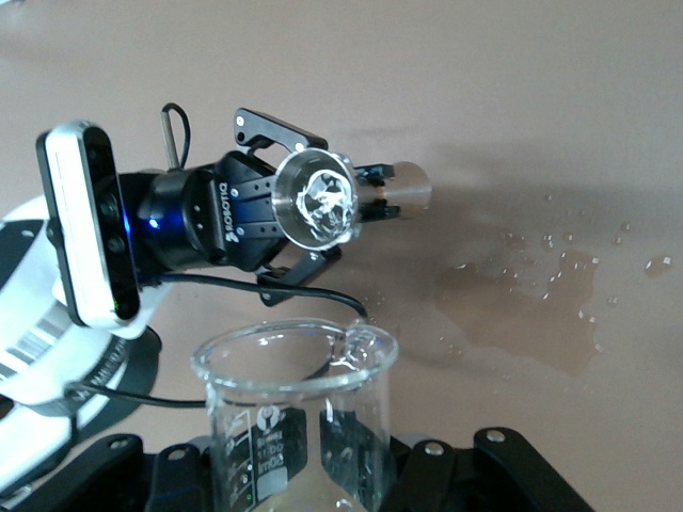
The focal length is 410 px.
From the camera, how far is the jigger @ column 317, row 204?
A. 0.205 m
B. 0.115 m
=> A.
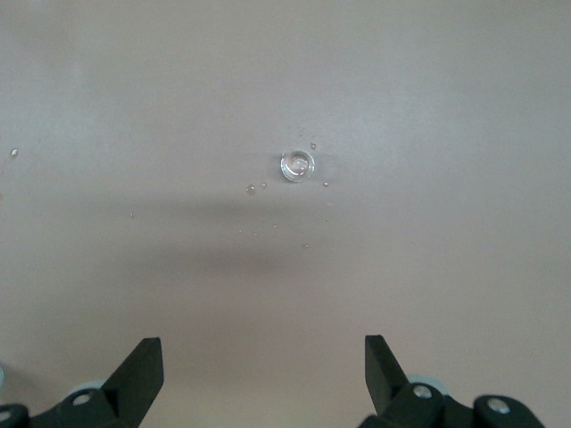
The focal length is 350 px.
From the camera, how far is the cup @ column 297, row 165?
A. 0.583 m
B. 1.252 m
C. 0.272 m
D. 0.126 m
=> A.
